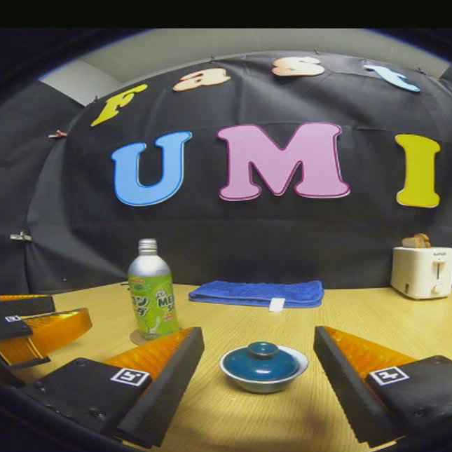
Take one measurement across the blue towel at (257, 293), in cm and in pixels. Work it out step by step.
Actual size ≈ 36.8 cm
Opposite edges: (189, 294), (323, 293)
Size in the image = sqrt((323 - 189)^2 + (294 - 293)^2) = 134 px
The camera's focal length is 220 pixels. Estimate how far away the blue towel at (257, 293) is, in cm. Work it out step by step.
Depth = focal length * actual size / size in the image = 220 * 36.8 / 134 = 60.4 cm
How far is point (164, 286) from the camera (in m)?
0.273
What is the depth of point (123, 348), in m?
0.257
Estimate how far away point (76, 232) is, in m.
0.601
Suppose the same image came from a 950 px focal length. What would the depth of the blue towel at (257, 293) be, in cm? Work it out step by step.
Depth = focal length * actual size / size in the image = 950 * 36.8 / 134 = 260.9 cm
